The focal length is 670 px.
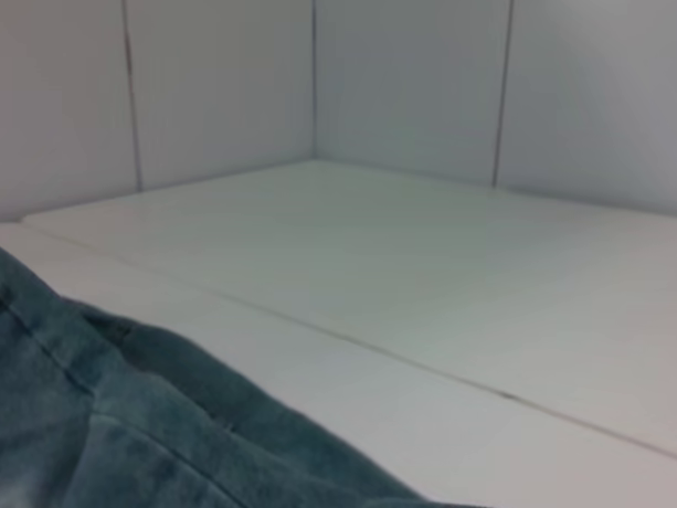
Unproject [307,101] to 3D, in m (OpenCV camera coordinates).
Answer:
(-0.050, -0.250, 1.096)

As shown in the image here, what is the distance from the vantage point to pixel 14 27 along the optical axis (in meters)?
0.742

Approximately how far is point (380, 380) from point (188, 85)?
24.00 inches

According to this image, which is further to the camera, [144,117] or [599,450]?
[144,117]

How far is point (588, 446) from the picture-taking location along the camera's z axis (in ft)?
1.251

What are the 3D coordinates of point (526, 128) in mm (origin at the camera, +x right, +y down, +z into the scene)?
(260, -174, 927)

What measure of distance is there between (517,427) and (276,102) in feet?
2.501

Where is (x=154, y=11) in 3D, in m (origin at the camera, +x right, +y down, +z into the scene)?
(-0.231, -0.304, 0.851)

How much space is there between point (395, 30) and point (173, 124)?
1.163 ft

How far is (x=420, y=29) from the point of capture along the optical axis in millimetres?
973

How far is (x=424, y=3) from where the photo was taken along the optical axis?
0.959 meters

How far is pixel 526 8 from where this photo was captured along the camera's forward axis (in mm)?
883

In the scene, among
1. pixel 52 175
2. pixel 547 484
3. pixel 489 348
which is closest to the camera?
pixel 547 484

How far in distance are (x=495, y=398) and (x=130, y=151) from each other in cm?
62.4

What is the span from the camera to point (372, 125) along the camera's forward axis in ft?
3.484

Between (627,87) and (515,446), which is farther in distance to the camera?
(627,87)

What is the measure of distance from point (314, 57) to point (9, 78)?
0.483 metres

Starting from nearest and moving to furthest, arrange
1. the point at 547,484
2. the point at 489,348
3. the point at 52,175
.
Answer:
the point at 547,484 → the point at 489,348 → the point at 52,175

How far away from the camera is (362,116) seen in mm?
1068

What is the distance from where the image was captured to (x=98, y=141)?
0.847m

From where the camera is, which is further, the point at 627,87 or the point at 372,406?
the point at 627,87

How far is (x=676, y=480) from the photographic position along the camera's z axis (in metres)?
0.351

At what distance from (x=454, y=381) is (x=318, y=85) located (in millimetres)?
751
